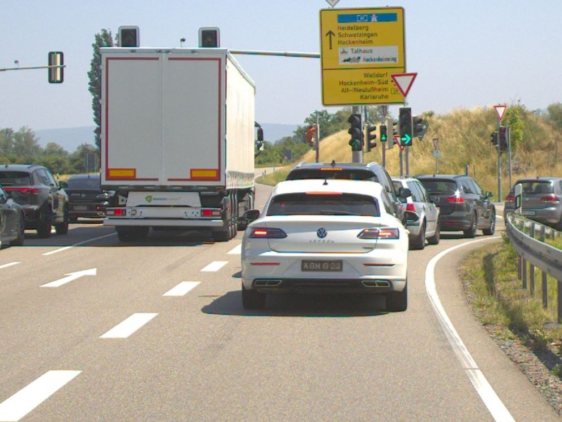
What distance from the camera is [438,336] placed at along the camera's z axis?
18143 mm

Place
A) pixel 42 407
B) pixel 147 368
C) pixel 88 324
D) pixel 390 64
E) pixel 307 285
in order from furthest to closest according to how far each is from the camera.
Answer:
pixel 390 64 > pixel 307 285 > pixel 88 324 > pixel 147 368 > pixel 42 407

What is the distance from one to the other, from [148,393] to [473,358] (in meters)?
3.54

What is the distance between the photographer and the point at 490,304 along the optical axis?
22306 mm

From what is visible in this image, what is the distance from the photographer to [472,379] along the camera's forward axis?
565 inches

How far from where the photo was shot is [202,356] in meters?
16.0

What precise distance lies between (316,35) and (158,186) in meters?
21.6

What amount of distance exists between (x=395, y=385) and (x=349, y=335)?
4167 millimetres

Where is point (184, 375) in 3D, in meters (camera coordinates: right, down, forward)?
(-0.72, 1.22, 14.54)

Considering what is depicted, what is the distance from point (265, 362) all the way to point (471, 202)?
1111 inches

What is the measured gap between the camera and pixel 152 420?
11933 mm

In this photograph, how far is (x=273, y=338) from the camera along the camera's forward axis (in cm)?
1783

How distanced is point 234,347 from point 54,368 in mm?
2253

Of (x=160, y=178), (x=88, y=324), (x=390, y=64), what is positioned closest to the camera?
(x=88, y=324)

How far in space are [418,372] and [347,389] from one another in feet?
3.95

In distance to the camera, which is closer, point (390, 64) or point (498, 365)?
point (498, 365)

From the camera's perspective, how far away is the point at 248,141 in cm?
3928

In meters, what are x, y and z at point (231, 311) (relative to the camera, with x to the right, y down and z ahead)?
(-0.54, 1.08, 21.00)

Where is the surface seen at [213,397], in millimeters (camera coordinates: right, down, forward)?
(-453, 1248, 13072)

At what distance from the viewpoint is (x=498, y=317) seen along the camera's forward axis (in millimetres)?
20439

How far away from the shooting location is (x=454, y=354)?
53.7ft

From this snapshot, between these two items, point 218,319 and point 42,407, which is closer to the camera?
point 42,407

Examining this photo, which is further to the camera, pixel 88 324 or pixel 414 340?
pixel 88 324
